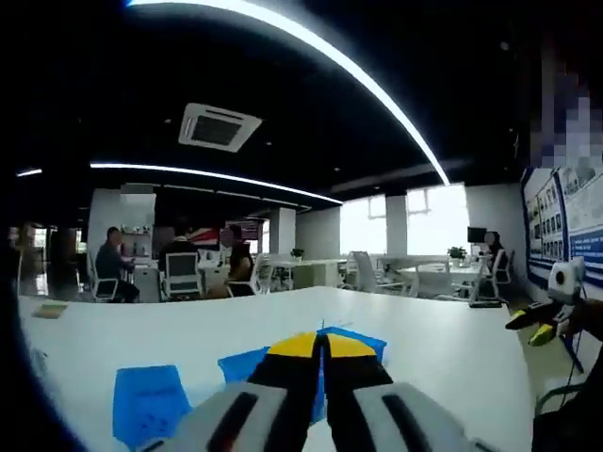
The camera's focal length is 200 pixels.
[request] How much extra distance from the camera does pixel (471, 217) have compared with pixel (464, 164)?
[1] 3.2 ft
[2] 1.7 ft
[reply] [2] 1.7 ft
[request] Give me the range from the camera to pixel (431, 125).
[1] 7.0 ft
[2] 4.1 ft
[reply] [1] 7.0 ft
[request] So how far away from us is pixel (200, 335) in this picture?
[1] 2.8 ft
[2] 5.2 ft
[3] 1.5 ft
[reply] [3] 1.5 ft
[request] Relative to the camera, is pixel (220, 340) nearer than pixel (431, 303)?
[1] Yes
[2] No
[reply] [1] Yes
